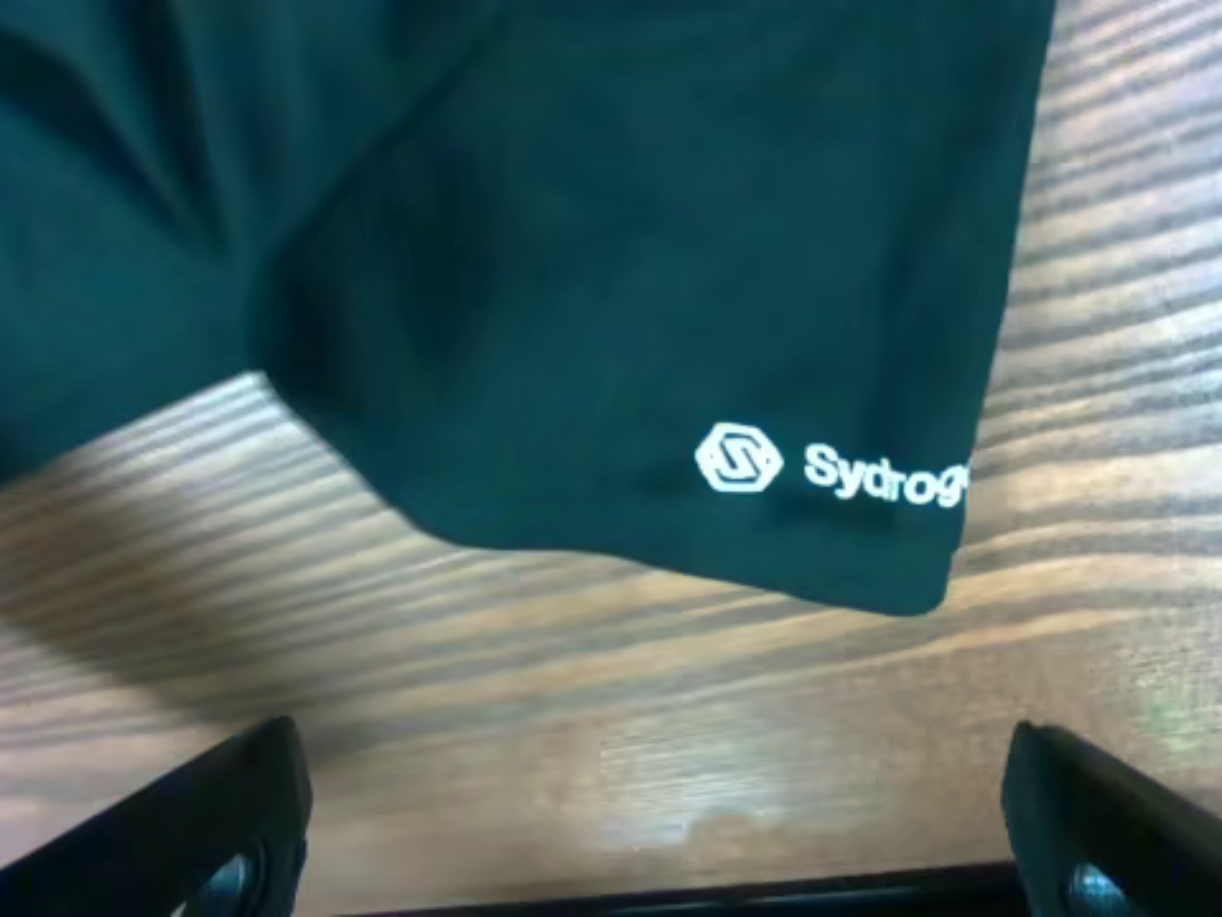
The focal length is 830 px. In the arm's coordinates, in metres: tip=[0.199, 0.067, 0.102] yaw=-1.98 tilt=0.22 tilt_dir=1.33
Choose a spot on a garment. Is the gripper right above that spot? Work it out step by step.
Garment: pixel (566, 230)
Spot straight below the gripper: (777, 403)
Offset right in the image ≈ -0.050 m
Offset up in the image ≈ 0.035 m
Image right, in the arm's axes = (cos(yaw), sin(yaw)) = (cos(-1.98), sin(-1.98)) = (-0.398, -0.917)
Image up, in the arm's axes = (-sin(yaw), cos(yaw)) = (0.917, -0.398)
Move = offset right × image right + offset up × image up = -0.050 × (-0.398, -0.917) + 0.035 × (0.917, -0.398) = (0.052, 0.032) m
Goal = tip + move = (0.199, 0.067) + (0.052, 0.032) = (0.251, 0.099) m
Distance to move = √(0.052² + 0.032²) = 0.061 m
Lined up (within 0.02 m)? 0.061 ≥ 0.02, so no
